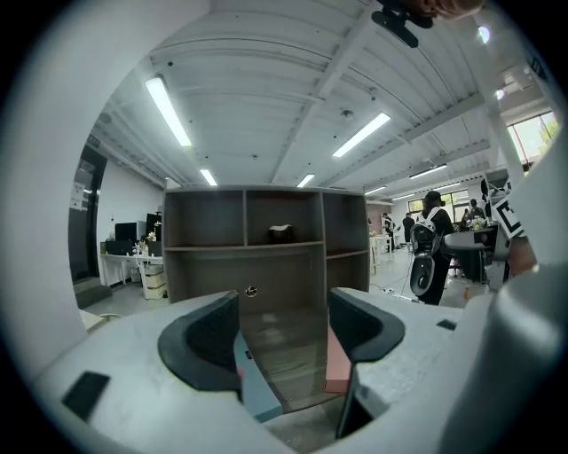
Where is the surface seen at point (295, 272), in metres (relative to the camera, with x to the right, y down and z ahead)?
(0.042, 0.238, 0.638)

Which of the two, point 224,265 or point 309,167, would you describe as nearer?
point 224,265

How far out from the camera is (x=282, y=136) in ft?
7.932

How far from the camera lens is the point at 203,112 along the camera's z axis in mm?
1551

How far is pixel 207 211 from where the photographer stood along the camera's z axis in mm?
571

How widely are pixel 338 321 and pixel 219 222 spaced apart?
24.40 inches

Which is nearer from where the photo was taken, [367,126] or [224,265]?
[224,265]

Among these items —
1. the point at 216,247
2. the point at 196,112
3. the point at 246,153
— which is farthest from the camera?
the point at 246,153

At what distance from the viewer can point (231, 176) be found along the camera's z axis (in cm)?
409.7

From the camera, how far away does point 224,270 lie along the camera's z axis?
1.851 ft

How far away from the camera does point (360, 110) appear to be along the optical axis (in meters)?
1.650

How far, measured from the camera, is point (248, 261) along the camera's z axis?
59.0 cm

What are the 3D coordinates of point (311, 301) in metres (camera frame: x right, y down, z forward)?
(0.129, 0.408, 0.642)

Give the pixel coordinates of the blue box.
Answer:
[258,390]

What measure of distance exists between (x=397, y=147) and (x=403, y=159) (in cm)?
90.9

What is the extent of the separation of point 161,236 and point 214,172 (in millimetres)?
4028

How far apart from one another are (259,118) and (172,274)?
8.184 ft

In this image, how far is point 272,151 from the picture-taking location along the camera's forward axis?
292.4 cm
